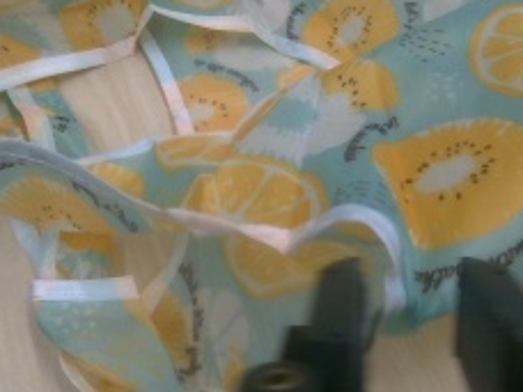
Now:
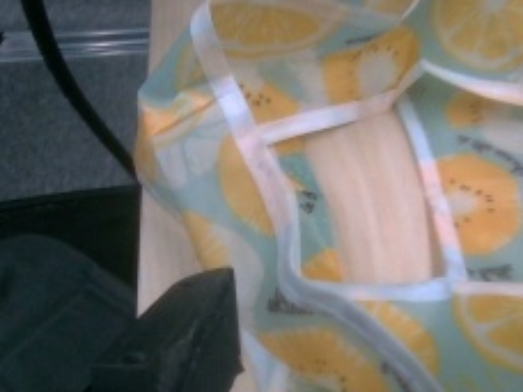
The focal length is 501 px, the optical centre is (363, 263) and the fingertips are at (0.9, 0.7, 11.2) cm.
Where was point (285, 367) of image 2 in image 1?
[32, 228]
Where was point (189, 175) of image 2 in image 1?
out of view
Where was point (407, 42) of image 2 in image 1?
out of view
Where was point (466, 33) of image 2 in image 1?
out of view
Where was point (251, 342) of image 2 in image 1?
[5, 220]
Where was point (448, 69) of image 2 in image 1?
[177, 11]
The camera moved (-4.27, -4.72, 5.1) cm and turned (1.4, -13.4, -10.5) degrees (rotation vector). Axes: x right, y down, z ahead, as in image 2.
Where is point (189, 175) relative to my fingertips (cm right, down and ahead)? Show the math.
Same point in image 1: out of view, so can't triangulate
Depth ≈ 14.4 cm
Right of the camera = (x − centre x) × depth / focal length = (189 − 363) × 14.4 / 501 = -5.0 cm
Down from the camera = (y − centre y) × depth / focal length = (175 − 263) × 14.4 / 501 = -2.5 cm
Offset = (right, down, depth) − fingertips = (-5.0, -2.5, 14.4) − (0.9, 0.7, 11.2) = (-5.9, -3.2, 3.2) cm
Between the fingers? no
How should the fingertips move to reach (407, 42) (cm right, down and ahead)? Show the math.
Same point in image 1: out of view, so can't triangulate
Depth ≈ 19.5 cm
Right of the camera = (x − centre x) × depth / focal length = (407 − 363) × 19.5 / 501 = 1.7 cm
Down from the camera = (y − centre y) × depth / focal length = (42 − 263) × 19.5 / 501 = -8.6 cm
Offset = (right, down, depth) − fingertips = (1.7, -8.6, 19.5) − (0.9, 0.7, 11.2) = (0.8, -9.3, 8.3) cm
Between the fingers? no
